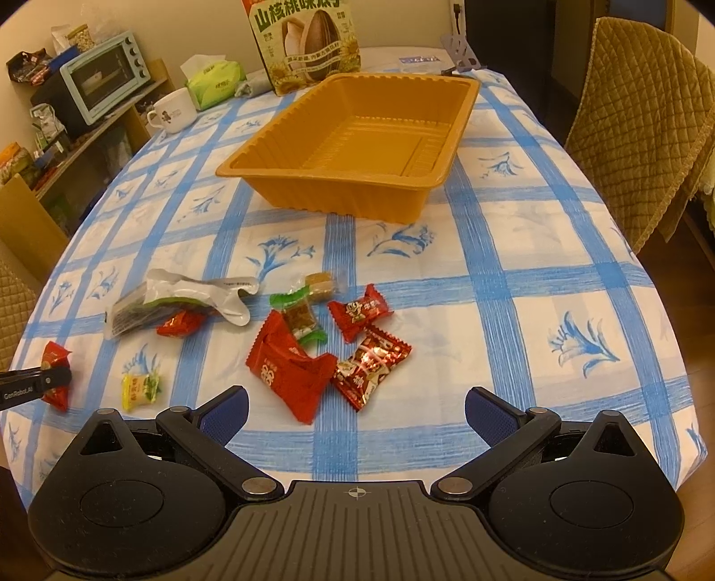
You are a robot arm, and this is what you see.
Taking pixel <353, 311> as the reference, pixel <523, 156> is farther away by 0.105 m.
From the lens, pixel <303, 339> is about 0.233 m away.
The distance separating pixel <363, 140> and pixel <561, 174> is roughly 0.247 m.
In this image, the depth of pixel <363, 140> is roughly 0.391 m.
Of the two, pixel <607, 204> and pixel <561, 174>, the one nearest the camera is pixel <561, 174>.
